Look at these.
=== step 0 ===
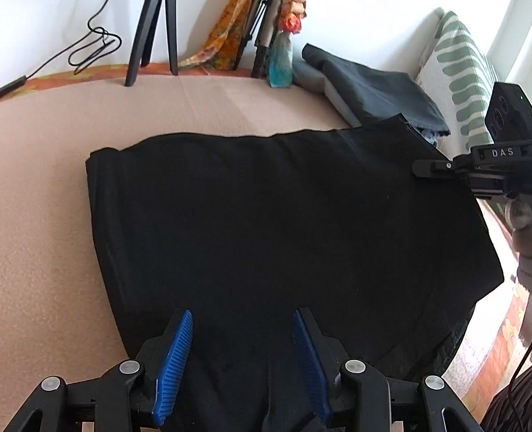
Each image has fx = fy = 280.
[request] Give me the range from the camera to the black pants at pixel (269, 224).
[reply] 17.6 cm
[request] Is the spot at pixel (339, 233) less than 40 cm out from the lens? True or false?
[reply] true
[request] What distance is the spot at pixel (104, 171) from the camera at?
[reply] 16.2 cm
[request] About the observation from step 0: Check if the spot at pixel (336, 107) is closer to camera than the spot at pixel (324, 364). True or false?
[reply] false
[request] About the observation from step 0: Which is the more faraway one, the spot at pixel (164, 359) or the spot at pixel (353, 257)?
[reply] the spot at pixel (353, 257)
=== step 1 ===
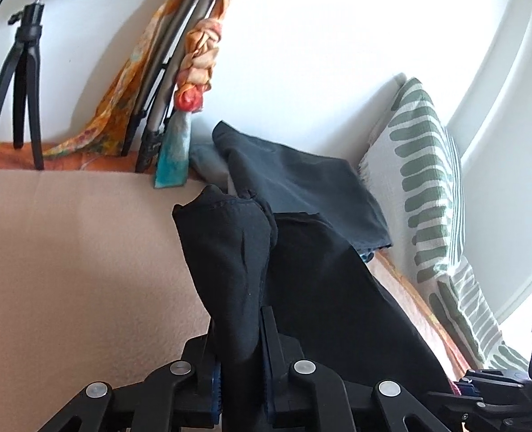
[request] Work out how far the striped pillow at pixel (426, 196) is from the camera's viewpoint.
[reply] 53.9 cm
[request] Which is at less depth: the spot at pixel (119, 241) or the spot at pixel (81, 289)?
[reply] the spot at pixel (81, 289)
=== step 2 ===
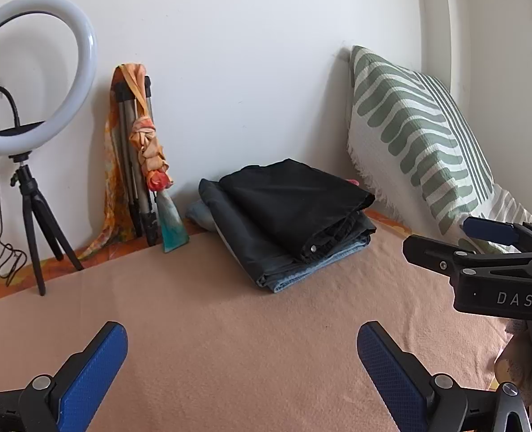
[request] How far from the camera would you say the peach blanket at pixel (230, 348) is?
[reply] 26.7 cm
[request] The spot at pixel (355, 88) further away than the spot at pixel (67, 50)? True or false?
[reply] true
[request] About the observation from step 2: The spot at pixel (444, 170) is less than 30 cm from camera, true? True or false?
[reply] false
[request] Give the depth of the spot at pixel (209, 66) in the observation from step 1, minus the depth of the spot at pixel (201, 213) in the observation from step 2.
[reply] -20.4 cm
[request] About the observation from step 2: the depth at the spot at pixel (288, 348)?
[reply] 27.0 cm
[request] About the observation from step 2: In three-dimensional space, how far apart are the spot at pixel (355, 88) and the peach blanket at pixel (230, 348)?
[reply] 62.3 cm
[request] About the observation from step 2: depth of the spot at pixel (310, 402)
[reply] 21.2 cm
